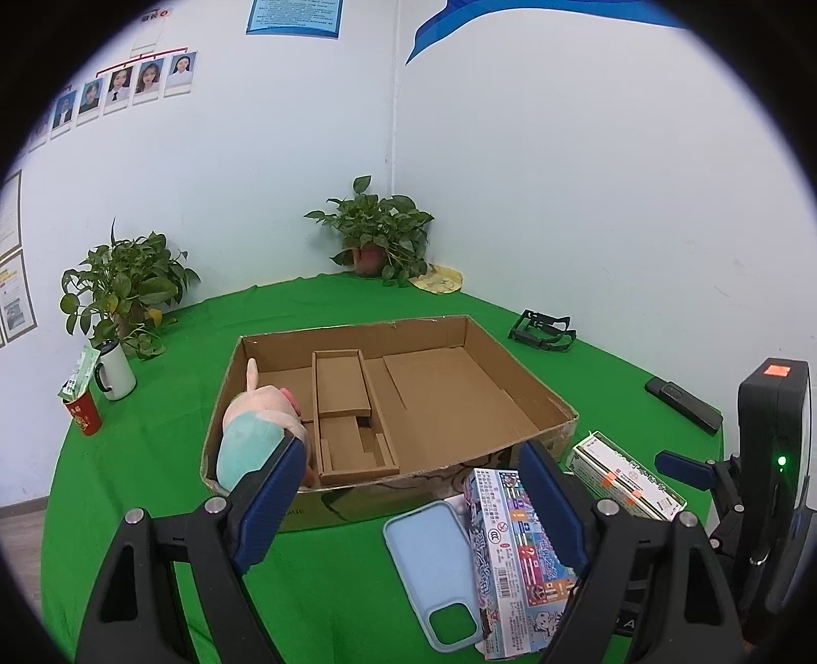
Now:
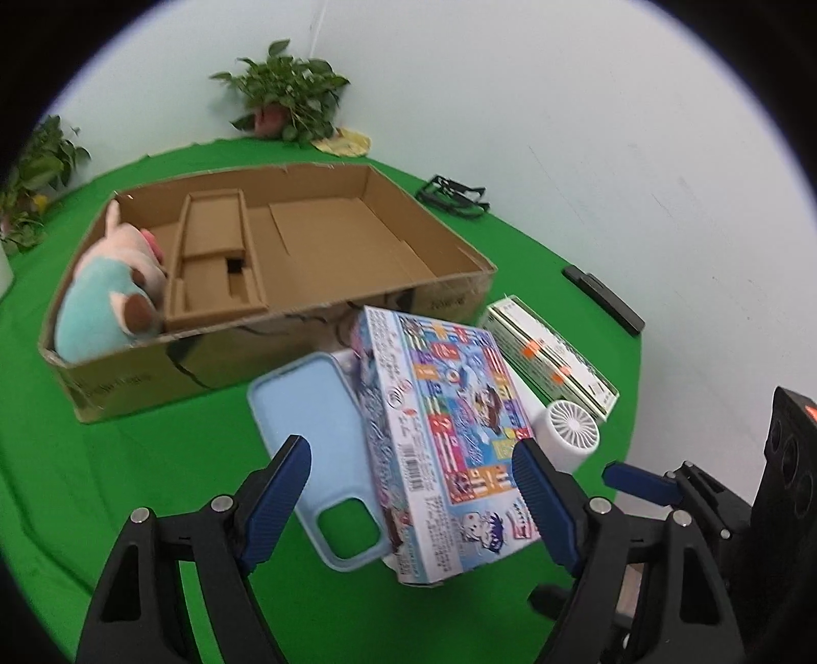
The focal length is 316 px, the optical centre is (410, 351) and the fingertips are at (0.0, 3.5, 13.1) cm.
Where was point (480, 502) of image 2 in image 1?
[550, 605]
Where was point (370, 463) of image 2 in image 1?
[474, 579]
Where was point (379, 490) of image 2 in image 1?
[479, 597]
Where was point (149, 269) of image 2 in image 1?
[297, 429]
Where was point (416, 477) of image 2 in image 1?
[505, 589]
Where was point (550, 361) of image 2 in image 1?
[624, 487]
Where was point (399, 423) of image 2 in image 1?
[497, 553]
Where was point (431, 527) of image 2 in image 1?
[512, 621]
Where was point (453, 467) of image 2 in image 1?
[533, 581]
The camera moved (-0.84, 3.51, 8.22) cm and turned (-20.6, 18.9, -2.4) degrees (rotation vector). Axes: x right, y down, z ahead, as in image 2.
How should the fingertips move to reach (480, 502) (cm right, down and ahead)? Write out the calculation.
Match in image 1: (550, 605)
Lens distortion: too large to triangulate
Depth ≈ 16.4 cm
Right of the camera ≈ 4.0 cm
Down from the camera ≈ 8.7 cm
From the fingertips = (right, down, depth) − fingertips = (4.0, 8.7, 16.4) − (0.0, 3.5, 13.1) = (4.0, 5.2, 3.3) cm
Between the fingers? no
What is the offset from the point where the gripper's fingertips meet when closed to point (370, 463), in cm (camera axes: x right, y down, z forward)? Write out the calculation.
Match in image 1: (474, 579)
Lens distortion: too large to triangulate
Depth ≈ 20.2 cm
Right of the camera ≈ -2.7 cm
Down from the camera ≈ 7.5 cm
From the fingertips = (right, down, depth) − fingertips = (-2.7, 7.5, 20.2) − (0.0, 3.5, 13.1) = (-2.7, 4.0, 7.1) cm
Between the fingers? no
